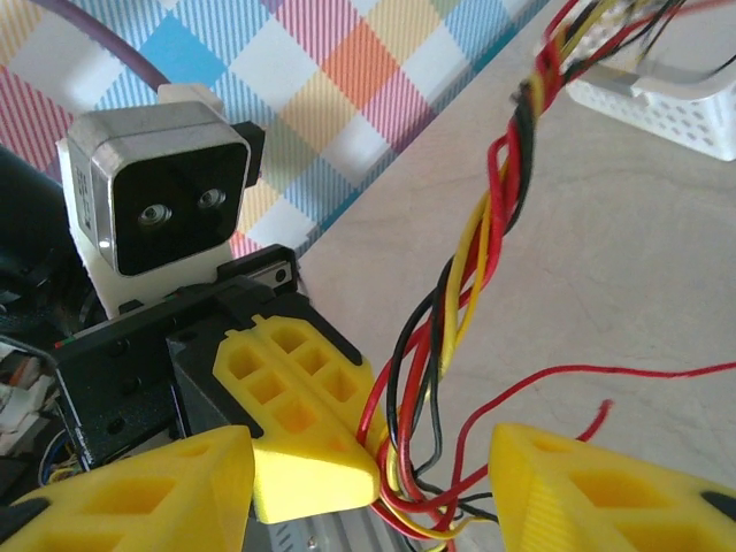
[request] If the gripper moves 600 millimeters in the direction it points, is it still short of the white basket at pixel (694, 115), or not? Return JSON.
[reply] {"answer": false}
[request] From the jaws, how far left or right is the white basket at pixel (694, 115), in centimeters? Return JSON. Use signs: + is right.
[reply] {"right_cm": 24.4}
